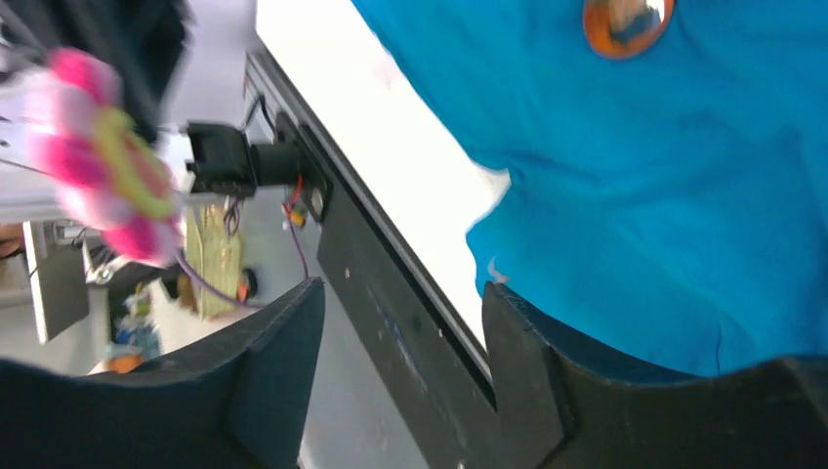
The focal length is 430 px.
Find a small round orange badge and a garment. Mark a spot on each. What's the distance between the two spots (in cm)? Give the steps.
Small round orange badge: at (625, 23), depth ≈ 20.5 cm
Garment: at (653, 234), depth ≈ 20.8 cm
Gap across the image ≈ 10.4 cm
Depth gap = 20.8 − 20.5 = 0.3 cm
Straight-line distance = √(gap across the image² + depth gap²) = √(10.4² + 0.3²) = 10.4 cm
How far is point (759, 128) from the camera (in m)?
0.16
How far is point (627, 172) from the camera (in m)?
0.21
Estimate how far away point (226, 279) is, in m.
0.99
